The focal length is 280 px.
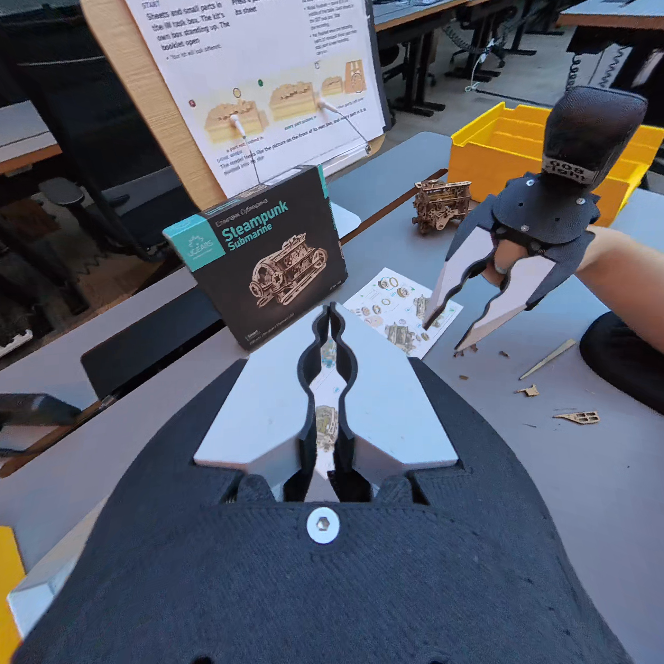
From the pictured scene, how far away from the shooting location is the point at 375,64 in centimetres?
40.8

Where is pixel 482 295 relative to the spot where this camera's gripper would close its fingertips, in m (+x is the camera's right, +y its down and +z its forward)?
(0.232, -0.041, 0.274)

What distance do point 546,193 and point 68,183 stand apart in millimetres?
1414

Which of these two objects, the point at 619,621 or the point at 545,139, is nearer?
the point at 545,139

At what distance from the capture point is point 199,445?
0.068 meters

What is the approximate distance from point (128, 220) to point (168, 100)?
956mm

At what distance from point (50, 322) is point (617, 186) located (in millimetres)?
2158

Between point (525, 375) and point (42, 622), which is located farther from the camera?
point (525, 375)

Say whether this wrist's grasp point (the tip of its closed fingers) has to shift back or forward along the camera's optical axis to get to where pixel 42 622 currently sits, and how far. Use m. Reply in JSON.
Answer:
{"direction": "back", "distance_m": 0.110}

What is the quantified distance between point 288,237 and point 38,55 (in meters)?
0.875

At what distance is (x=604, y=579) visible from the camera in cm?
23.9

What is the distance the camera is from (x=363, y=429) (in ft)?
0.235

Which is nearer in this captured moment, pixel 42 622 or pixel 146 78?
pixel 42 622

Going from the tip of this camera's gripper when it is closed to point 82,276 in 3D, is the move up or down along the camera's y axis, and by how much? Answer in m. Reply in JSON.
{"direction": "up", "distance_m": 0.317}

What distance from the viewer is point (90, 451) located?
1.086 feet

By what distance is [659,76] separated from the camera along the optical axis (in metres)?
1.478

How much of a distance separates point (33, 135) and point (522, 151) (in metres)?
1.735

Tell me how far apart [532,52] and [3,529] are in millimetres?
5930

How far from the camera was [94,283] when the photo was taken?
5.236ft

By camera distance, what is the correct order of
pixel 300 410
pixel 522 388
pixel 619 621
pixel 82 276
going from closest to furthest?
pixel 300 410 < pixel 619 621 < pixel 522 388 < pixel 82 276

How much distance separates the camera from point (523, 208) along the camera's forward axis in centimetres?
23.8

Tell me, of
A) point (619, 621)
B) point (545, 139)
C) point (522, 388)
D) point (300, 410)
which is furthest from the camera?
point (522, 388)

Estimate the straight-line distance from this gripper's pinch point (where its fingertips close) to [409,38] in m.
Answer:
2.903

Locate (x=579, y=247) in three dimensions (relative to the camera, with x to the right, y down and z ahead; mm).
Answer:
(199, -68, 224)

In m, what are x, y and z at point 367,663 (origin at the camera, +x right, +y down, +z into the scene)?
(0.005, 0.044, 0.037)

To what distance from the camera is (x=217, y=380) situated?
0.088 meters

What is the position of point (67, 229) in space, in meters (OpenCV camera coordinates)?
(-1.864, -0.723, 1.964)
